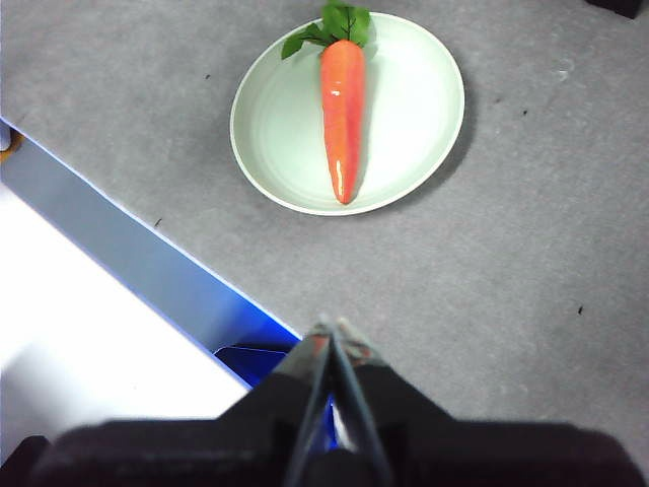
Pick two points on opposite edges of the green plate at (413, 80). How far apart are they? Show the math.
True size ≈ 19.7 cm
Edges: (230, 135), (463, 97)
Size in pixels = √((463 - 230)² + (135 - 97)²) = 236 px
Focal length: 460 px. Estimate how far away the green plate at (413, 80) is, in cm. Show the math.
Depth = focal length · true size / size in pixels = 460 · 19.7 / 236 = 38.4 cm
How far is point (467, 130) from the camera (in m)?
0.382
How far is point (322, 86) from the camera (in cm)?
39.1
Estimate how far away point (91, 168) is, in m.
0.441
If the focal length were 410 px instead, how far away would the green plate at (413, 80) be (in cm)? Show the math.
Depth = focal length · true size / size in pixels = 410 · 19.7 / 236 = 34.2 cm
